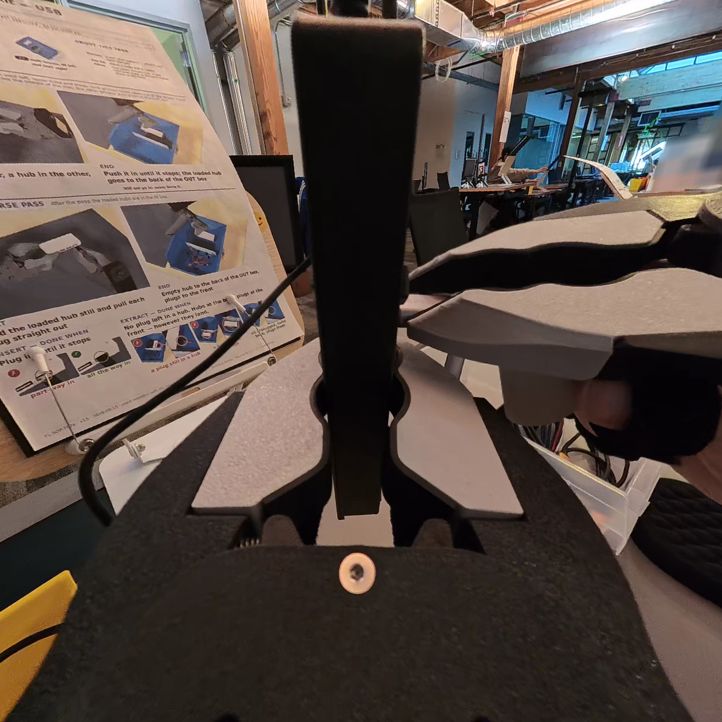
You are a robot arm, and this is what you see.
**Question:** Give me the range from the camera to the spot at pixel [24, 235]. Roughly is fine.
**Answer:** roughly 26 cm

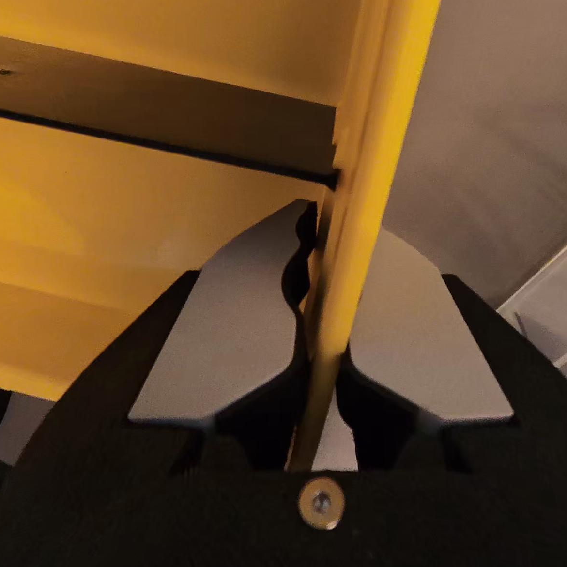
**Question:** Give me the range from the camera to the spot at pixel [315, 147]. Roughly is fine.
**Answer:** roughly 10 cm

